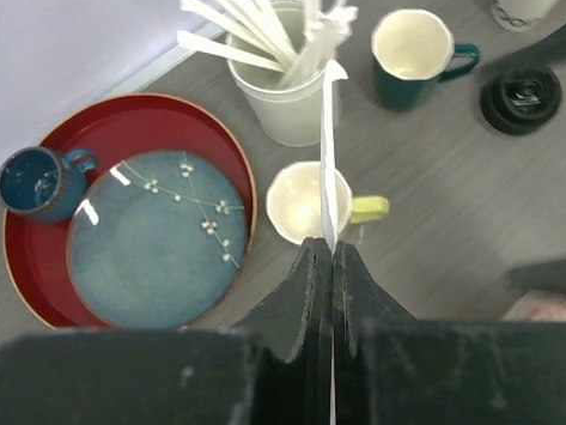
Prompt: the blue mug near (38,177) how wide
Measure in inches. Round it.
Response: It's about 4 in across.

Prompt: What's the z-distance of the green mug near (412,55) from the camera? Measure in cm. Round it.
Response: 53 cm.

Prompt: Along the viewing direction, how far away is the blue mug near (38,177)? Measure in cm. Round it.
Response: Roughly 55 cm.

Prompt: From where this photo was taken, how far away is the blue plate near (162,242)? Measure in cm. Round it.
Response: Depth: 55 cm.

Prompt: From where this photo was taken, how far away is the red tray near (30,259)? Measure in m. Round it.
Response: It's 0.56 m away.

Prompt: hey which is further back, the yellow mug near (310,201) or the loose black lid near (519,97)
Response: The loose black lid is the farther one.

